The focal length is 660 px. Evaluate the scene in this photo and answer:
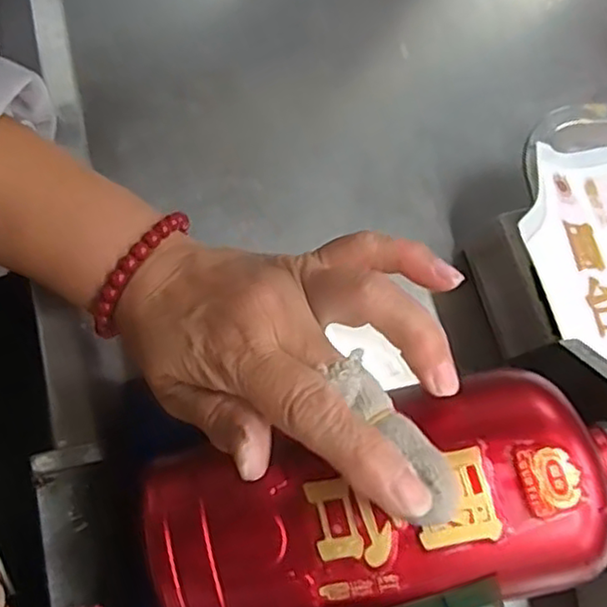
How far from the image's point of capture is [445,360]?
239 millimetres

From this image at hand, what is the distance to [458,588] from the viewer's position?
0.24 meters

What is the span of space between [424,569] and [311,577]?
38 millimetres

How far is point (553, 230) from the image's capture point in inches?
13.82

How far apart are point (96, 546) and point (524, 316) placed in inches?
10.16

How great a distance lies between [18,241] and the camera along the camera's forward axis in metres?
0.29

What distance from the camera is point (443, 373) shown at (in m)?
0.24

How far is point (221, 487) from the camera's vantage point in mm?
252

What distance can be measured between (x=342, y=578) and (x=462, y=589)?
41 mm

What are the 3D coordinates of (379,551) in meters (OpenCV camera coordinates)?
(0.024, 0.084, 0.231)

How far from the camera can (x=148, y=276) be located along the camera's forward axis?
275 millimetres

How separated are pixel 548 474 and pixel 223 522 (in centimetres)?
11.4

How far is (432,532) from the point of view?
231mm

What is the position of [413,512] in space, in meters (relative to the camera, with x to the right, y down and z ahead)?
(0.032, 0.064, 0.210)

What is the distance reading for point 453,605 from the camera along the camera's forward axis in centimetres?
23.9

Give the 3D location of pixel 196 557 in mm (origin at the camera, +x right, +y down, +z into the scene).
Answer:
(-42, 97, 248)
